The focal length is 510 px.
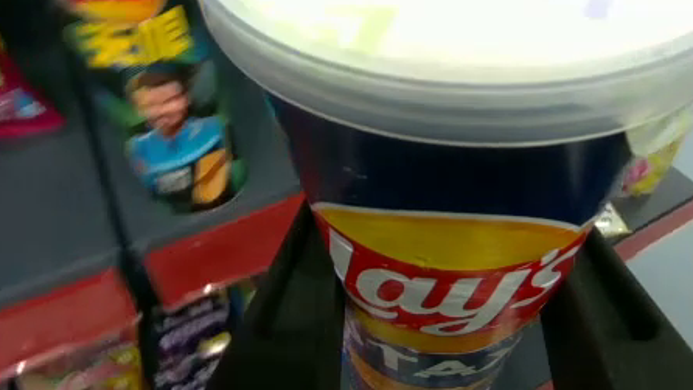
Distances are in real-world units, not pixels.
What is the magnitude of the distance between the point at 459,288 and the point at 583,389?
2.8 cm

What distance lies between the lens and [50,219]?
1.159 feet

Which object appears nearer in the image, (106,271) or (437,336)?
(437,336)

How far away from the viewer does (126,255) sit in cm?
33.4

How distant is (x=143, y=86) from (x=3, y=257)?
15.3 centimetres

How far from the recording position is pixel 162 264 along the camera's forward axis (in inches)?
13.03

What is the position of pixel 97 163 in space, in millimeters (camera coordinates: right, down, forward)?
(-180, -22, 388)

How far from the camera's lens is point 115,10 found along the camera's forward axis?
0.25 metres

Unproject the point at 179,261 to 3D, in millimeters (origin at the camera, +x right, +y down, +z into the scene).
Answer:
(-105, 44, 334)

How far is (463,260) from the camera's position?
7.0cm

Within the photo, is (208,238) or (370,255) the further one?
(208,238)

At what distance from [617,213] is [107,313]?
2.658ft

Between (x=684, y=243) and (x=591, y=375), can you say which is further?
(x=684, y=243)

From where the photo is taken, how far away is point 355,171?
6.2 cm

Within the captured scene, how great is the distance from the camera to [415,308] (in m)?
0.08

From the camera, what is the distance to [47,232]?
1.133ft

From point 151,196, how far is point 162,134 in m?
0.07
